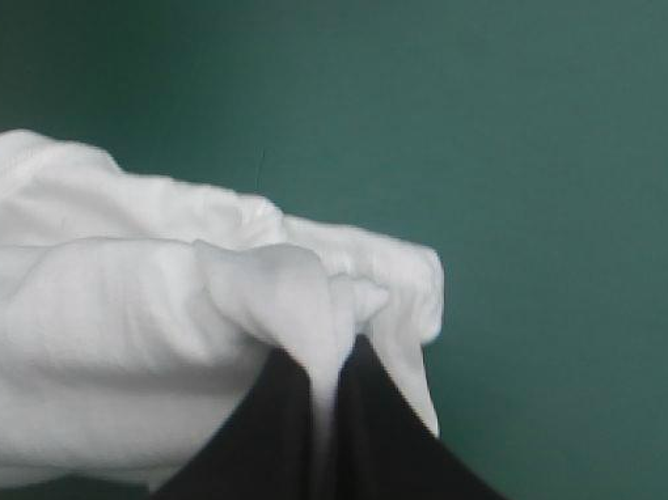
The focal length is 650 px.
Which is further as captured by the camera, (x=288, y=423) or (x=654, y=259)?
(x=654, y=259)

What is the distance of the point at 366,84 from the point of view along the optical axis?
0.263m

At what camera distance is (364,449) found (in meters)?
0.082

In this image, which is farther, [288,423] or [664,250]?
[664,250]

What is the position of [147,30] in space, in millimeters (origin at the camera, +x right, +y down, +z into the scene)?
(-80, -94, 272)

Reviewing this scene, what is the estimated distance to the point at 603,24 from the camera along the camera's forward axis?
10.28 inches

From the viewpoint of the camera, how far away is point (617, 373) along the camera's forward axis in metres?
0.243

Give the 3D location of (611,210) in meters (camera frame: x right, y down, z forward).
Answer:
(0.105, -0.015, 0.251)

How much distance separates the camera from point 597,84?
0.258 m

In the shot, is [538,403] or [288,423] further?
[538,403]

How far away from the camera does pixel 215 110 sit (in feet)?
0.871

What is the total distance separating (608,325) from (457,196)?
0.072 meters

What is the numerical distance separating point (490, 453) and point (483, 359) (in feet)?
0.108

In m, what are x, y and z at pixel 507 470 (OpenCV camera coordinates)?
(0.062, 0.079, 0.240)

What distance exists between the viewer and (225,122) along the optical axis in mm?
264

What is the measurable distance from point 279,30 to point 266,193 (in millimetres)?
71

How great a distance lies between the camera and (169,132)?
0.265m

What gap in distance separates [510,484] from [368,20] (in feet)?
0.617

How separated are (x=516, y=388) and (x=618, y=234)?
70 mm

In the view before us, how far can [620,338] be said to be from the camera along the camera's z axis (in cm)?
24.4

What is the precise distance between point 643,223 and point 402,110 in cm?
10.1
